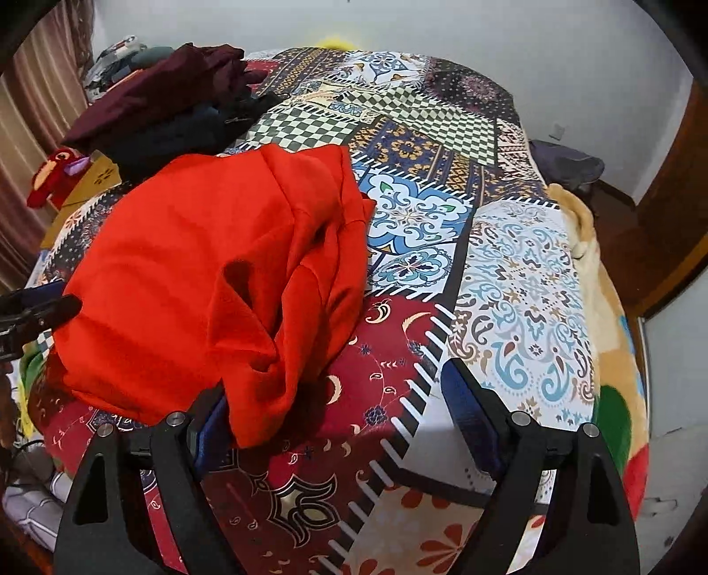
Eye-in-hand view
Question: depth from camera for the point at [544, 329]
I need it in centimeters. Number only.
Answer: 12.6

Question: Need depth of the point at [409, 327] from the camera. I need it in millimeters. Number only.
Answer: 136

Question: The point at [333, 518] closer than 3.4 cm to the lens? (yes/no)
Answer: No.

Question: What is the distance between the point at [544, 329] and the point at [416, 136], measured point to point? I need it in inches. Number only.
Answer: 13.0

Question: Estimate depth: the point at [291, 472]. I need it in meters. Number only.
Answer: 0.092

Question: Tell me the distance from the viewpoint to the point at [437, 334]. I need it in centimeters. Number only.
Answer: 13.0

